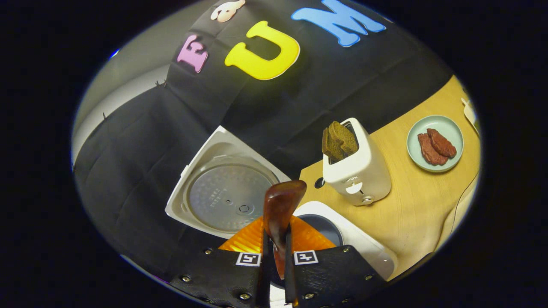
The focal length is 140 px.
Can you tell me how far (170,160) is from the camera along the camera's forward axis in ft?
2.66

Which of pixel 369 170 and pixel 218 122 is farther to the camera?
pixel 218 122

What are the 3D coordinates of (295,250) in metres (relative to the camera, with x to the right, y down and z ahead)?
(0.014, 0.072, 0.070)

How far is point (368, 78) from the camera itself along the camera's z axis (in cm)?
33.1

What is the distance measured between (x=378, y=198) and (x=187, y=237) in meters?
1.05

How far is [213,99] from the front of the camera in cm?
69.3

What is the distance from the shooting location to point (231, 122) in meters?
0.73

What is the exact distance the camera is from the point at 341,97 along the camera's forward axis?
0.46m

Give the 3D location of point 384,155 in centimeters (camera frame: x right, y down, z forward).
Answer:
(35.2, -0.2, 33.8)

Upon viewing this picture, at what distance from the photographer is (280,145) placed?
738mm

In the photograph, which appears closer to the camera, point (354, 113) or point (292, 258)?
point (292, 258)

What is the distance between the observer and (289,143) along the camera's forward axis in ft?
2.35

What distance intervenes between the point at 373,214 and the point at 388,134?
0.33 metres

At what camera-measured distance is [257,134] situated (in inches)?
28.76

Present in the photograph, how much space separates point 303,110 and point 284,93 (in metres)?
0.12

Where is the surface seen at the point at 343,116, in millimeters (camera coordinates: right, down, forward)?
(295, -197, 514)

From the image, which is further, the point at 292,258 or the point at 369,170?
the point at 369,170

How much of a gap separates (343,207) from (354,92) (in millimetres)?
482

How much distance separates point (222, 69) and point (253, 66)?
220mm

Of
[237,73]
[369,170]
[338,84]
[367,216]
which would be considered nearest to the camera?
[369,170]

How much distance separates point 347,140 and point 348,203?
0.22 meters

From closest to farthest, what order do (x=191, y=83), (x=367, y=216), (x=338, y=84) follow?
(x=367, y=216), (x=338, y=84), (x=191, y=83)

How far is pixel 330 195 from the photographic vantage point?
431 mm
